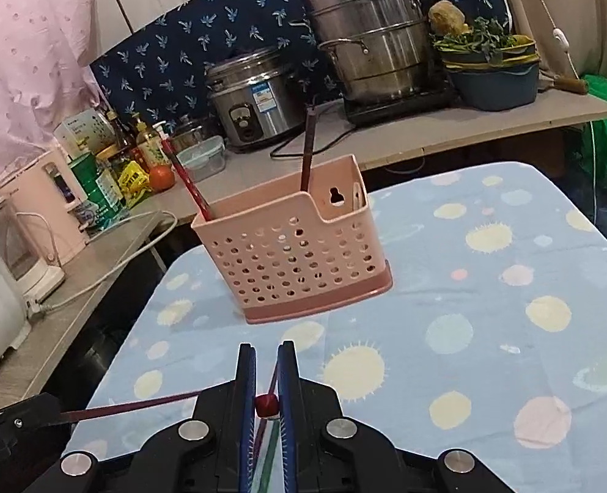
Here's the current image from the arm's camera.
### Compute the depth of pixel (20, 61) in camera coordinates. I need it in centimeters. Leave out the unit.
82.5

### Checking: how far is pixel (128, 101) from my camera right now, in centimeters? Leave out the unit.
124.0

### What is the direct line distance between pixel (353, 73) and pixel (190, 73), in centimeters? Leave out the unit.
64.3

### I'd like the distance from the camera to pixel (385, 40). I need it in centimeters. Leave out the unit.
74.3

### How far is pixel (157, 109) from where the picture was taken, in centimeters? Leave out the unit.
126.6

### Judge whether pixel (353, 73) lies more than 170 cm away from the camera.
No.

